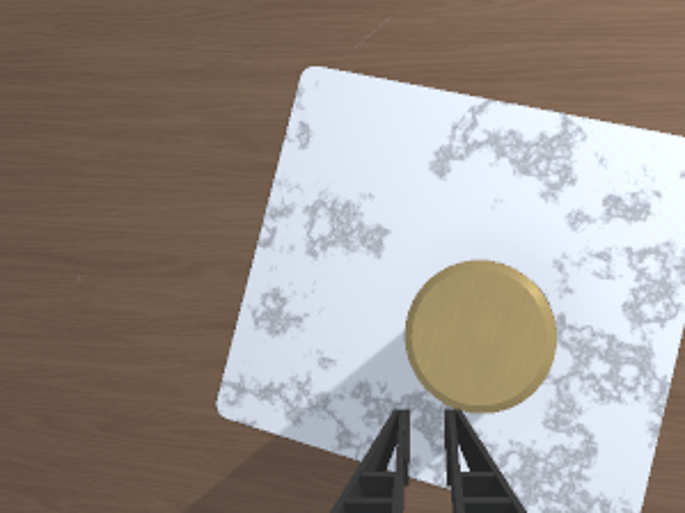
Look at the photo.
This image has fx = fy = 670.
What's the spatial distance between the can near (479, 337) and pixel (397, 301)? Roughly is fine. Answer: ~138 mm.
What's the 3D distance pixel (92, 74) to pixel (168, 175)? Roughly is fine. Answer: ~97 mm.
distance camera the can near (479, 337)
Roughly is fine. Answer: ~280 mm.
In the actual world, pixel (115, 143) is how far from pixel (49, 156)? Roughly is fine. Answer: ~53 mm.
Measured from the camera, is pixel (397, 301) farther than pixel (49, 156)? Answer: No.
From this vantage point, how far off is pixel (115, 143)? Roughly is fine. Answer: ~484 mm.
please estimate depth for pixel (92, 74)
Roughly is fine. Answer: ~493 mm.
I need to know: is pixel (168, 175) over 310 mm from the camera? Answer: Yes.
